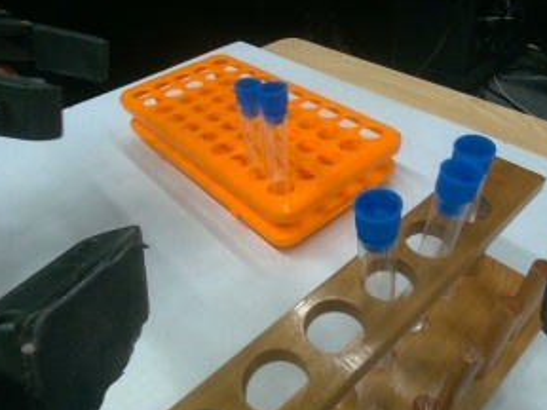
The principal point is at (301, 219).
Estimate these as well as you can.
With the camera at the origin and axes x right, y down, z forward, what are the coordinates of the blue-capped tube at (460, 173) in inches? (2.4, -0.7, 6.2)
